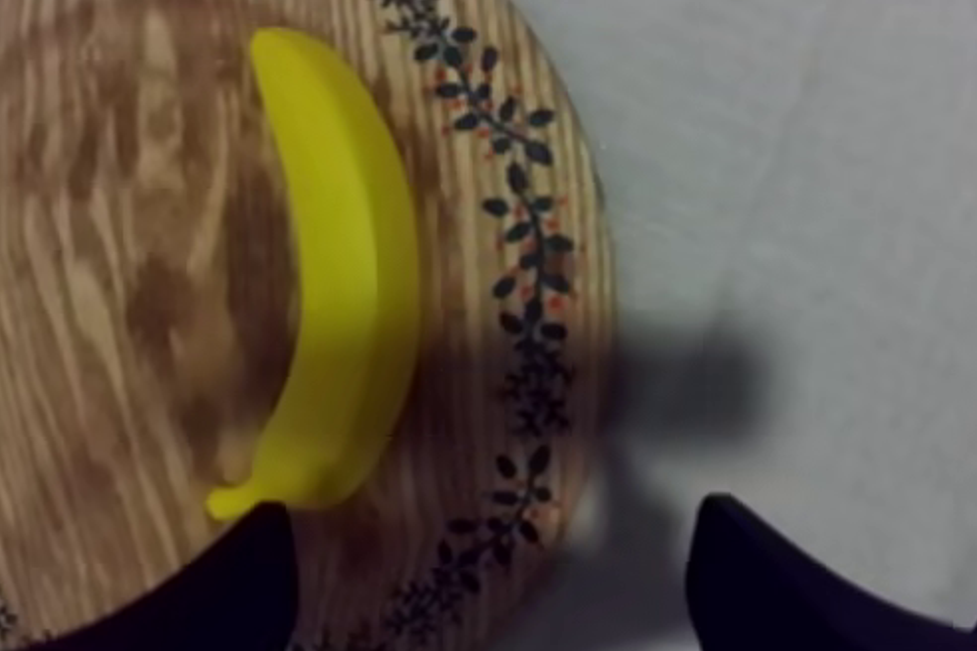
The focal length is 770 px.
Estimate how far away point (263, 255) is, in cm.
24.4
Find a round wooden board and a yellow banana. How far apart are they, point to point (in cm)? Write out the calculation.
Round wooden board: pixel (48, 326), depth ≈ 25.3 cm
Yellow banana: pixel (338, 286), depth ≈ 21.0 cm
Offset in the image plane ≈ 12.1 cm
Depth offset = 25.3 − 21.0 = 4.3 cm
Total distance = √(offset in the image plane² + depth offset²) = √(12.1² + 4.3²) = 12.8 cm
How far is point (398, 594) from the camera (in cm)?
24.2
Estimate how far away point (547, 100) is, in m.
0.226
